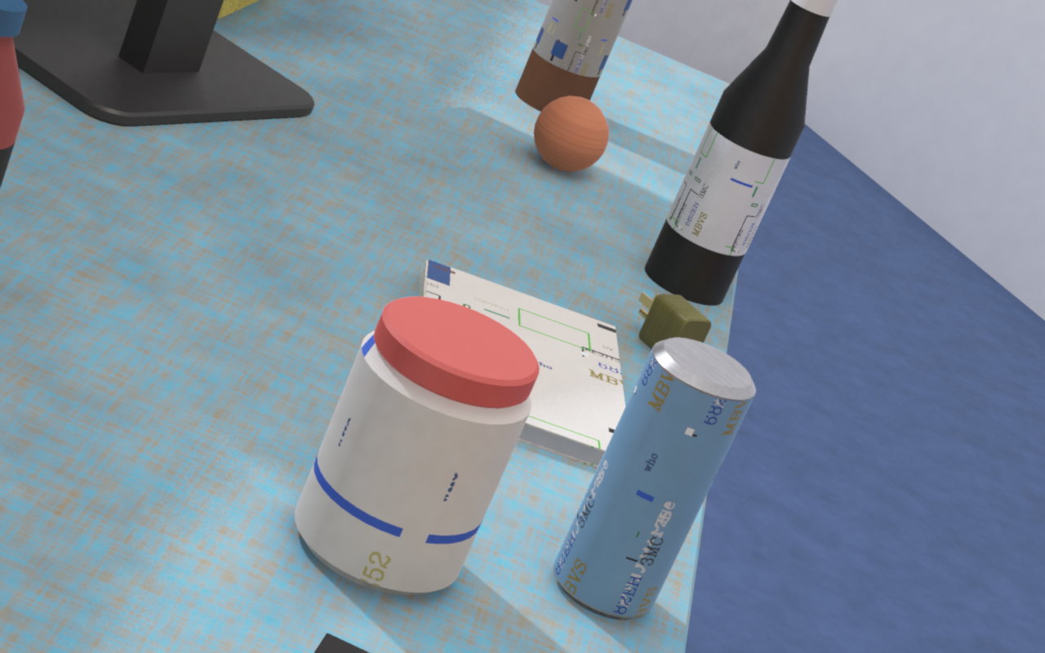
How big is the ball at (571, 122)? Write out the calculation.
Actual size ≈ 5.5 cm
Endpoints: (571, 96), (571, 171)
Size in the image = 171 - 96 = 75 px
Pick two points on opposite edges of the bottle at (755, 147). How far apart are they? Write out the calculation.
Actual size ≈ 5.9 cm
Endpoints: (707, 125), (788, 162)
Size in the image = sqrt((788 - 707)^2 + (162 - 125)^2) = 89 px
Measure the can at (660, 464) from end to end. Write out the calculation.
Actual size ≈ 14.0 cm
Endpoints: (593, 611), (714, 348)
Size in the image = sqrt((714 - 593)^2 + (611 - 348)^2) = 289 px
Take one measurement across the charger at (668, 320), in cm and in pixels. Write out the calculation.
Actual size ≈ 4.2 cm
Endpoints: (645, 320), (709, 320)
Size in the image = 709 - 645 = 64 px
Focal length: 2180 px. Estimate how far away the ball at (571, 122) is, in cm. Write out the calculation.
Distance from the camera = focal length * actual size / size in the image = 2180 * 5.5 / 75 = 159.9 cm
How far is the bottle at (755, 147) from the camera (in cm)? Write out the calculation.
Distance from the camera = focal length * actual size / size in the image = 2180 * 5.9 / 89 = 144.5 cm
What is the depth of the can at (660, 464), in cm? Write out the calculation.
Distance from the camera = focal length * actual size / size in the image = 2180 * 14.0 / 289 = 105.6 cm
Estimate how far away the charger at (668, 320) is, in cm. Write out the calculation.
Distance from the camera = focal length * actual size / size in the image = 2180 * 4.2 / 64 = 143.1 cm
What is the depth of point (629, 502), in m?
1.03
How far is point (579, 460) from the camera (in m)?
1.20
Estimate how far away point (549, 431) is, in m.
1.19
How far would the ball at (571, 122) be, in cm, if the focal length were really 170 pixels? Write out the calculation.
Distance from the camera = focal length * actual size / size in the image = 170 * 5.5 / 75 = 12.5 cm
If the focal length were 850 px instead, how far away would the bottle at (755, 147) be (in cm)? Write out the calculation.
Distance from the camera = focal length * actual size / size in the image = 850 * 5.9 / 89 = 56.3 cm
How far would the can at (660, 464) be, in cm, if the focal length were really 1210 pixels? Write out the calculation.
Distance from the camera = focal length * actual size / size in the image = 1210 * 14.0 / 289 = 58.6 cm
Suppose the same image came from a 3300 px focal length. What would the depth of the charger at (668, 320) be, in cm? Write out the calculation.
Distance from the camera = focal length * actual size / size in the image = 3300 * 4.2 / 64 = 216.6 cm
